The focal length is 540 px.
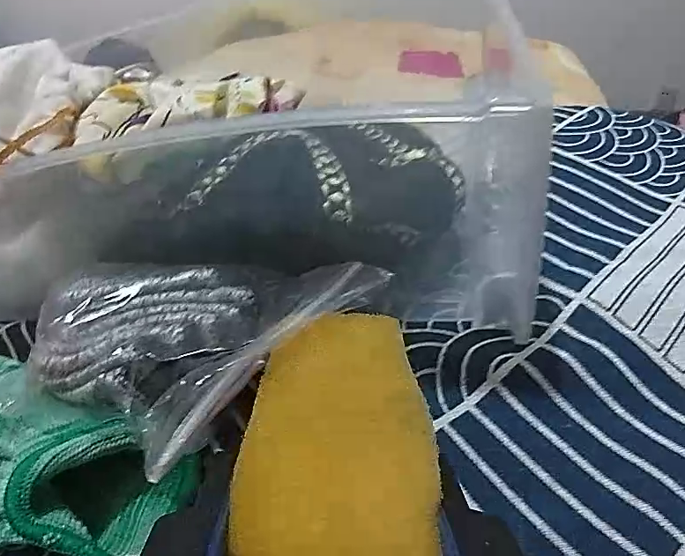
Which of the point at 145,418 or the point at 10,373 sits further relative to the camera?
the point at 10,373

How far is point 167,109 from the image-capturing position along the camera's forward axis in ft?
0.521

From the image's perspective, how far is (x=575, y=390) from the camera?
0.140m

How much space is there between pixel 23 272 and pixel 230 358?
0.344 ft

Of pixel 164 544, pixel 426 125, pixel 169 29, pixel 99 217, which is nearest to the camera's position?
pixel 164 544

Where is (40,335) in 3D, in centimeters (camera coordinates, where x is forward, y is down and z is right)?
(14.7, 1.5, -9.2)

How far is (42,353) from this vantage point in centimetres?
14.1

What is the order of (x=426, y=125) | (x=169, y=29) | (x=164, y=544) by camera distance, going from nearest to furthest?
1. (x=164, y=544)
2. (x=426, y=125)
3. (x=169, y=29)

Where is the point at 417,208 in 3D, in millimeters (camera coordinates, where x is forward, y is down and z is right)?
(134, -17, 18)

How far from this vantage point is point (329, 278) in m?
0.150

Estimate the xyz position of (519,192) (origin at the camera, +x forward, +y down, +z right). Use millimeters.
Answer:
(122, -21, 41)

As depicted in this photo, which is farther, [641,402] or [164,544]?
[641,402]

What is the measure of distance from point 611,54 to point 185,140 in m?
1.692

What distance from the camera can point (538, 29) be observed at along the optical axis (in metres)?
1.408

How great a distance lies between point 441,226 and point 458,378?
44 millimetres

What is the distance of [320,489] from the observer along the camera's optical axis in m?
0.098

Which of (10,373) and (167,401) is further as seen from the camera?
(10,373)

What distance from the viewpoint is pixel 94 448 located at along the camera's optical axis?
0.120 metres

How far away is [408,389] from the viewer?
0.121 metres

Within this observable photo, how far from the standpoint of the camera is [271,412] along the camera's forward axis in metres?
0.114

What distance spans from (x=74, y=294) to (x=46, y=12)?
1715 millimetres

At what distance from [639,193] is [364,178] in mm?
132

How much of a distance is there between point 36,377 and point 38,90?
118 mm
